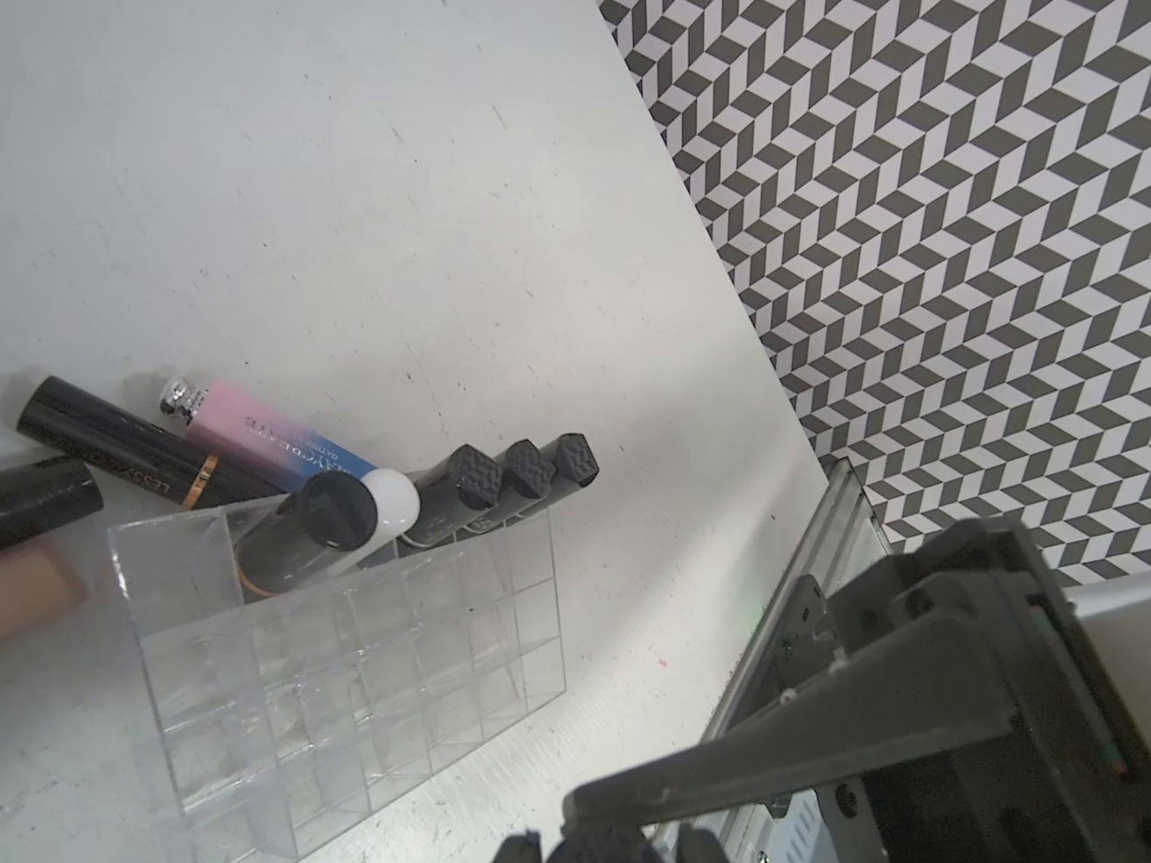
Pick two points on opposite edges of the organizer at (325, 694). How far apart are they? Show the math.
True size ≈ 18.4 cm
Edges: (154, 720), (561, 654)
Size in pixels = √((561 − 154)² + (720 − 654)²) = 412 px
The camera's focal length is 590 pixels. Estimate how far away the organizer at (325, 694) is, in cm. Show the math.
Depth = focal length × true size ÷ size in pixels = 590 × 18.4 ÷ 412 = 26.3 cm
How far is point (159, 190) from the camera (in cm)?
24.7
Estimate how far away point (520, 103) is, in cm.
44.6
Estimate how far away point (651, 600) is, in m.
0.40
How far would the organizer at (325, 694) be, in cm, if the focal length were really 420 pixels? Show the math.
Depth = focal length × true size ÷ size in pixels = 420 × 18.4 ÷ 412 = 18.8 cm
